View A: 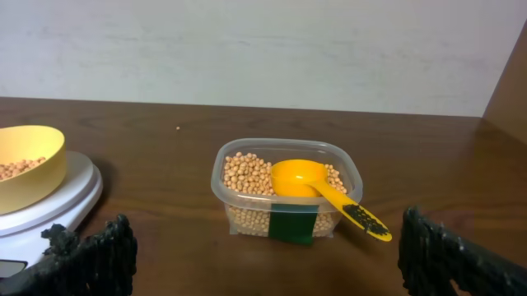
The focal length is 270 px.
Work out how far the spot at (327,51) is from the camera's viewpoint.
559 mm.
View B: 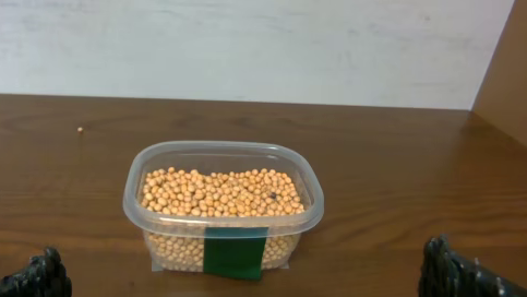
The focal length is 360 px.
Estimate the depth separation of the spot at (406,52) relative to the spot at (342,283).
330 mm.
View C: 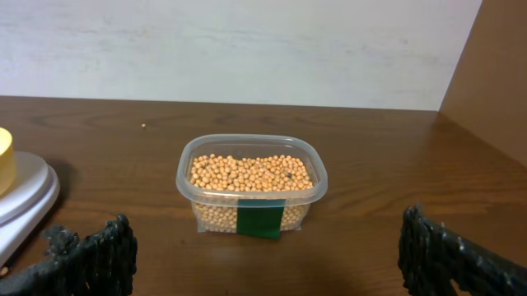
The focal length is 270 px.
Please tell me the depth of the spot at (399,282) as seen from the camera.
260 mm.
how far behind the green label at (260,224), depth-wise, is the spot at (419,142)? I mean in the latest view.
245 mm.
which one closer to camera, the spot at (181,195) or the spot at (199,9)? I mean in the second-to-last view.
The spot at (181,195).
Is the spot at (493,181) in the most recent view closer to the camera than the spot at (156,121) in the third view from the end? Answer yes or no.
Yes.
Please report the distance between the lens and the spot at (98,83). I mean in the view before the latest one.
563 mm.
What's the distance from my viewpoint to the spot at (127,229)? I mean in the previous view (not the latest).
323 mm.
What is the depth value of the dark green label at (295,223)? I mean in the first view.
272 mm.
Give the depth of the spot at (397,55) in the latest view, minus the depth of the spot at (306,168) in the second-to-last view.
277 mm.
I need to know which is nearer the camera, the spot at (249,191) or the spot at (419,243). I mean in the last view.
The spot at (419,243).
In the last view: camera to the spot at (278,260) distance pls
272 mm.
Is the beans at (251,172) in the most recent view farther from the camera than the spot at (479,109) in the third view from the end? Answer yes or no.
No.
